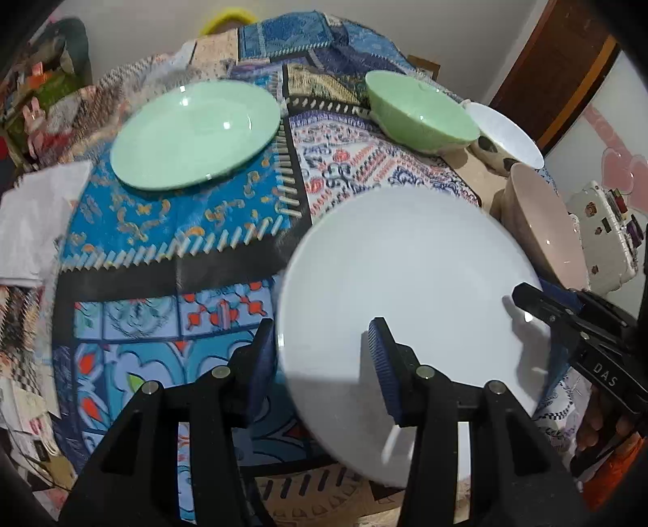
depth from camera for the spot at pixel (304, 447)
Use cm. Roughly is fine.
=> Maybe 11 centimetres.
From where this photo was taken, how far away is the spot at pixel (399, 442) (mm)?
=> 100 millimetres.
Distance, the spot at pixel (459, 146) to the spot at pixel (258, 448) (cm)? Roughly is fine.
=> They're about 31 centimetres apart.
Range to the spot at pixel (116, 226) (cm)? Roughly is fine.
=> 15 centimetres or so.
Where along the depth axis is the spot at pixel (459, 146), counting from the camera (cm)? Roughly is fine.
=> 21 centimetres.
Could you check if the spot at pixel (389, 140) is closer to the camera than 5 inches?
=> no
